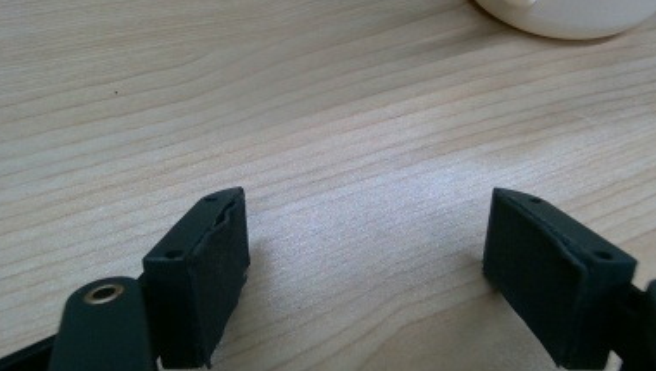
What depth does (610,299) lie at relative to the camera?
60mm

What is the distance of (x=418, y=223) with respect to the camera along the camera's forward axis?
0.368 feet

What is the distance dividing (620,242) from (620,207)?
1.2cm

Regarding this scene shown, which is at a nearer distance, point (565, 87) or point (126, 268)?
point (126, 268)

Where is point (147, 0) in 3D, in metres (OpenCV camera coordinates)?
(-0.080, -0.082, 0.168)

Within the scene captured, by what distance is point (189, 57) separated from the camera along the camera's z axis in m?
0.149

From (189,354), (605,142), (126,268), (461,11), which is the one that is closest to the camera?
(189,354)

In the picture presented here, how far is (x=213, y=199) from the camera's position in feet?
0.281

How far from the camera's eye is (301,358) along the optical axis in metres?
0.094

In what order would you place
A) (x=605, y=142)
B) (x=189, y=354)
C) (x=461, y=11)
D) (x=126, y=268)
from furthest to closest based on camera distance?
1. (x=461, y=11)
2. (x=605, y=142)
3. (x=126, y=268)
4. (x=189, y=354)

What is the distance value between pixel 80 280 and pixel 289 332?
61mm

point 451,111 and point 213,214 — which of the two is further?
point 451,111

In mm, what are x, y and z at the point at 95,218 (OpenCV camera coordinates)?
(-71, 10, 114)

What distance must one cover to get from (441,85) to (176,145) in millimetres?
97

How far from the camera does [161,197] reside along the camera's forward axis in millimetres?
117

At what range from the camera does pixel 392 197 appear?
116 mm

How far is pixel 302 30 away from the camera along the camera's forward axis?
157mm

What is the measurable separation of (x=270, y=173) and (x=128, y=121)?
56 mm

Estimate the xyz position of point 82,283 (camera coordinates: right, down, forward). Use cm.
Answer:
(-6.9, 2.7, 10.4)

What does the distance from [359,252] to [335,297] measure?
0.015 m

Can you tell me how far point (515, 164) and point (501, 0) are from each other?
68 millimetres

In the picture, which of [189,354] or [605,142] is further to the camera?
[605,142]

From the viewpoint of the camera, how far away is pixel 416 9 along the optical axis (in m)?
0.163
